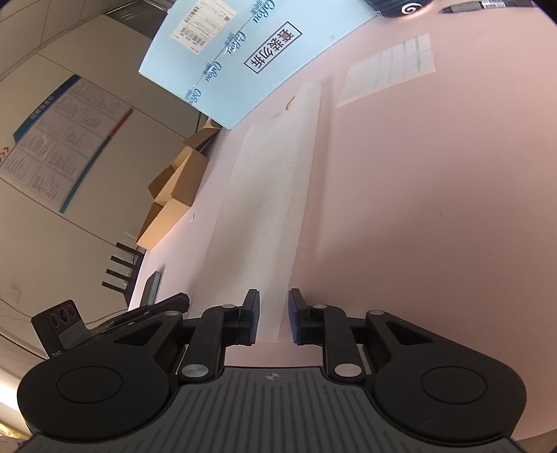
| more remote of the spot at pixel <126, 107> and the spot at pixel <417, 217> | The spot at pixel <126, 107>. |
| farther item, the spot at pixel <465, 258> vs the spot at pixel <275, 232> | The spot at pixel <275, 232>. |
| more remote of the spot at pixel <253, 260> and the spot at pixel <327, 349> | The spot at pixel <253, 260>. |
| distance camera to the spot at pixel <378, 45> | 24.7 cm. |
| straight-line distance the spot at pixel <417, 217> to the spot at pixel <253, 260> | 16.1 cm. |
| estimated 3D distance, the spot at pixel <327, 349> to the spot at pixel <378, 45> | 34.9 cm. |
